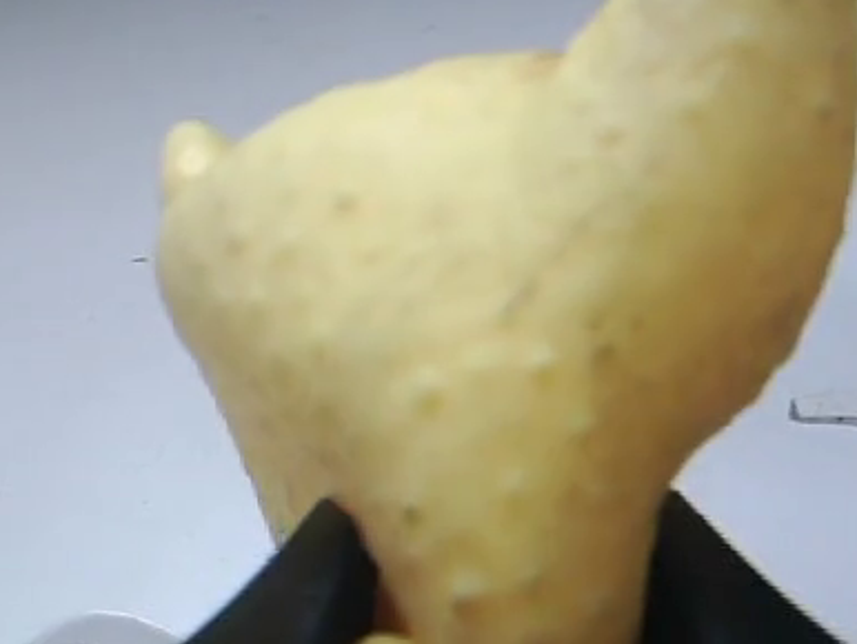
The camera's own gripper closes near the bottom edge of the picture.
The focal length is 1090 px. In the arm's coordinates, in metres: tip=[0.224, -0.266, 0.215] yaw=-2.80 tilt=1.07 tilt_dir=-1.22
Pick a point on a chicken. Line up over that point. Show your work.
Chicken: at (536, 329)
Going straight down, the gripper lands at: (503, 615)
Gap right in the image ≈ 0.004 m
Gap up in the image ≈ 0.007 m
Image right, in the arm's axes = (cos(yaw), sin(yaw)) = (cos(-2.80), sin(-2.80)) = (-0.942, -0.335)
Image up, in the arm's axes = (-sin(yaw), cos(yaw)) = (0.335, -0.942)
Move = gap right · image right + gap up · image up = 0.004 · (-0.942, -0.335) + 0.007 · (0.335, -0.942) = (-0.001, -0.008) m
Goal = tip + move = (0.224, -0.266) + (-0.001, -0.008) = (0.223, -0.274) m
Length of the move = √((-0.001)² + (-0.008)²) = 0.008 m
Lined up to begin with (within 0.02 m)? 0.008 < 0.02, so yes
